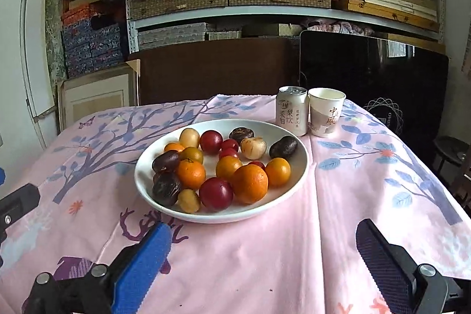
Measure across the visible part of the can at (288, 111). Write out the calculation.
Actual size ≈ 6.0 cm
Endpoints: (276, 111), (308, 111)
Size in the image = 308 - 276 = 32 px
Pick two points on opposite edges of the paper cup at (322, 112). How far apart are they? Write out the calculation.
Actual size ≈ 5.9 cm
Endpoints: (309, 112), (340, 112)
Size in the image = 340 - 309 = 31 px
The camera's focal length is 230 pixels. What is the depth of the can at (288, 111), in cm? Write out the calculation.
Distance from the camera = focal length * actual size / size in the image = 230 * 6.0 / 32 = 43.1 cm
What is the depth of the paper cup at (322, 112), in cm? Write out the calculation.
Distance from the camera = focal length * actual size / size in the image = 230 * 5.9 / 31 = 43.8 cm
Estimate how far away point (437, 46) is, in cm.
102.7
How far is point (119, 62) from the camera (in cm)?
111.6
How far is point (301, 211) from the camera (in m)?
0.281
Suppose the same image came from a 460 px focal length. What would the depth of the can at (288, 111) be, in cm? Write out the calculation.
Distance from the camera = focal length * actual size / size in the image = 460 * 6.0 / 32 = 86.2 cm
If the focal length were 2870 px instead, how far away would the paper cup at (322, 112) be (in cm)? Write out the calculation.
Distance from the camera = focal length * actual size / size in the image = 2870 * 5.9 / 31 = 546.2 cm
